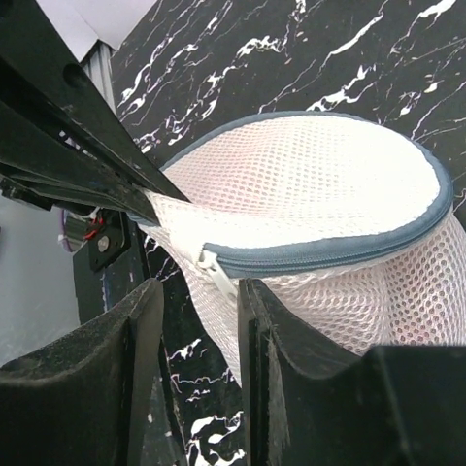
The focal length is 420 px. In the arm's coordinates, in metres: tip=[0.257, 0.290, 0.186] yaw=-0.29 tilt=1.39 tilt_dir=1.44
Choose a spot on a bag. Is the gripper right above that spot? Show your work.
Bag: at (319, 164)
Where the gripper would land: (218, 293)
Gap right in the image ~ 0.023 m
Gap up in the image ~ 0.076 m
Image right, in the arm's axes = (cos(yaw), sin(yaw)) = (cos(-0.29), sin(-0.29)) = (0.958, -0.286)
Image up, in the arm's axes = (-sin(yaw), cos(yaw)) = (0.286, 0.958)
Move = gap right * image right + gap up * image up = 0.023 * (0.958, -0.286) + 0.076 * (0.286, 0.958) = (0.044, 0.066) m
New position = tip + move = (0.257, 0.290) + (0.044, 0.066) = (0.301, 0.356) m
Length of the move = sqrt(0.044**2 + 0.066**2) = 0.079 m
Lined up (within 0.02 m)? 0.079 >= 0.02, so no
